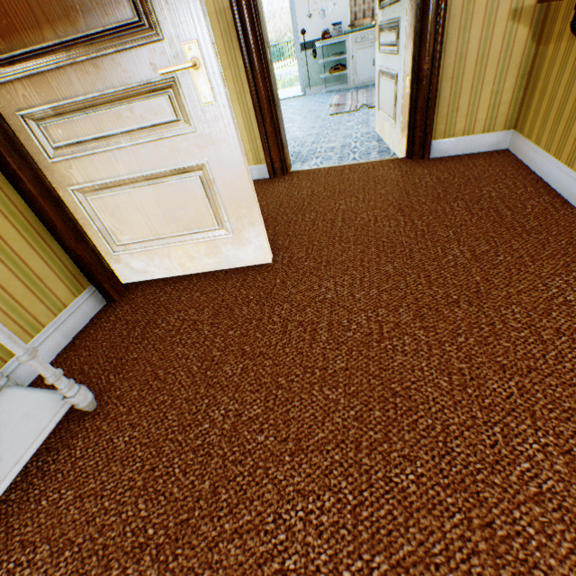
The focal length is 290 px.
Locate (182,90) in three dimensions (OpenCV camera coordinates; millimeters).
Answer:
(-498, -931, 1357)

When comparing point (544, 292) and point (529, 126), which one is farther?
point (529, 126)

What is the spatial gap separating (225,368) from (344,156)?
2991mm

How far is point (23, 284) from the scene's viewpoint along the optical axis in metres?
1.53

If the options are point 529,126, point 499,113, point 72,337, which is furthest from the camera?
point 499,113

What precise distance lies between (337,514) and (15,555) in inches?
42.2

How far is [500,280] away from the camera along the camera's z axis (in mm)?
1466

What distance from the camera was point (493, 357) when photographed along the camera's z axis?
3.80 feet

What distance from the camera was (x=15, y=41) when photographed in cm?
126

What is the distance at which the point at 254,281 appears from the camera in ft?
6.10

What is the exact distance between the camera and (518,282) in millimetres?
1435

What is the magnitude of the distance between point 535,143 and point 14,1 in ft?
10.6

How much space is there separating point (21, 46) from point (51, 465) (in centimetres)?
180

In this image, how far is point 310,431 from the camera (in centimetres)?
107

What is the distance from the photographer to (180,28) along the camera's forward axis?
122cm

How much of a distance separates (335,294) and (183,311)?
922 mm

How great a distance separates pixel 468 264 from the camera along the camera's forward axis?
5.26 ft

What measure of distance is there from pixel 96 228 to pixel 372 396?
6.20 feet

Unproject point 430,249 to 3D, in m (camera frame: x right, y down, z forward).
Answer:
(0.87, -0.23, 1.76)

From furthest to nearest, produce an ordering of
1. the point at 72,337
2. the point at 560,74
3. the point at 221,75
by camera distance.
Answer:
the point at 560,74
the point at 72,337
the point at 221,75

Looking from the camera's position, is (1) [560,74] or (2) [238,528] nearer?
(2) [238,528]

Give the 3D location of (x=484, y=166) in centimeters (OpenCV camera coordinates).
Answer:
(170, -105, 249)

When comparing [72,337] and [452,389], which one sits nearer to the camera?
[452,389]
